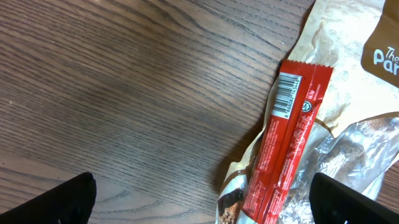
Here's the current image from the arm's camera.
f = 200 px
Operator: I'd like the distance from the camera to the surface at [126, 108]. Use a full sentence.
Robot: The z-distance from the camera to the surface at [126, 108] is 15.9 centimetres.
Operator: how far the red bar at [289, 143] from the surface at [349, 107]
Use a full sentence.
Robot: The segment joining the red bar at [289, 143] and the surface at [349, 107] has a length of 4.9 centimetres.
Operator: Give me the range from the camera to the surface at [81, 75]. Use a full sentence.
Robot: As far as I can tell, the surface at [81, 75] is 15.1 centimetres from the camera.
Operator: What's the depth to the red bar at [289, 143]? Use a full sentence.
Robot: From the viewpoint of this photo, the red bar at [289, 143] is 14.7 centimetres away.
